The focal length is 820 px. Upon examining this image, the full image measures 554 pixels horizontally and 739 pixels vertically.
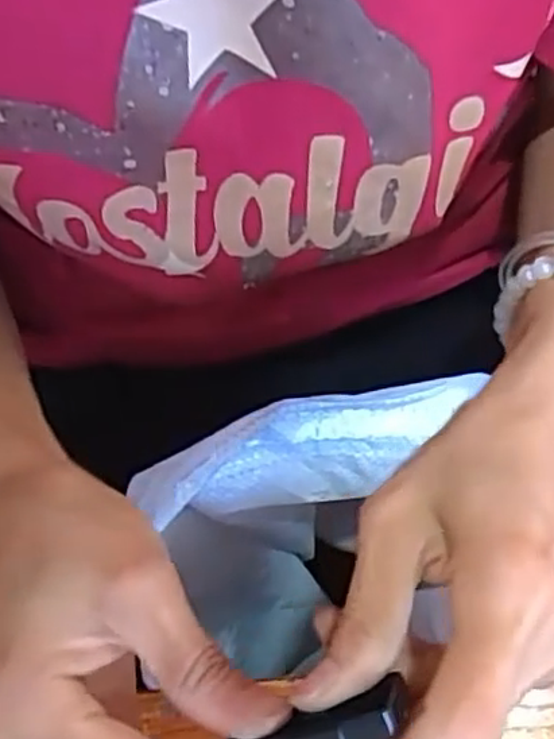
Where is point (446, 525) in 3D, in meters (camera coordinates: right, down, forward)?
(0.044, 0.040, 0.205)

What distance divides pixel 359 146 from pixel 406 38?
0.117ft

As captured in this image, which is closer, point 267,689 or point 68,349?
point 267,689

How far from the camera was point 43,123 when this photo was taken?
267 millimetres

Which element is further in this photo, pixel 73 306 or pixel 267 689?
pixel 73 306

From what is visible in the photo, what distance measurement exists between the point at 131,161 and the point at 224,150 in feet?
0.096

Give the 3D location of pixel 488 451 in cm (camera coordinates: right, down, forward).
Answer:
(5.7, 2.2, 21.6)

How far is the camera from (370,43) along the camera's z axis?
24.4cm

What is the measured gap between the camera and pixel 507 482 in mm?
206

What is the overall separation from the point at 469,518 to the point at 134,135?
0.519 ft

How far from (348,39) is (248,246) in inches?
3.26

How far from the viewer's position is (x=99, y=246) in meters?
0.311

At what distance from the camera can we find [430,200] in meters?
0.290

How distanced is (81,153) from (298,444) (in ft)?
0.482

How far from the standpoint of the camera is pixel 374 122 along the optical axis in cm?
26.3

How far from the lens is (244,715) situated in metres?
0.206

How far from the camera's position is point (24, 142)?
270 millimetres

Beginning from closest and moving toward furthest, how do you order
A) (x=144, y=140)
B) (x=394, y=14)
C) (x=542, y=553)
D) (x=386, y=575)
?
1. (x=542, y=553)
2. (x=386, y=575)
3. (x=394, y=14)
4. (x=144, y=140)

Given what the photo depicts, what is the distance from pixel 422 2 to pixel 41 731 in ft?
0.699

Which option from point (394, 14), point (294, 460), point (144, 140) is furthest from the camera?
point (294, 460)

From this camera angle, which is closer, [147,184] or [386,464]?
[147,184]

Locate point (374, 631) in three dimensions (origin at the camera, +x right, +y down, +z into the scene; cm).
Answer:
(2.5, 6.8, 20.3)

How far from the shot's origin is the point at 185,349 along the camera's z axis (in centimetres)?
40.8
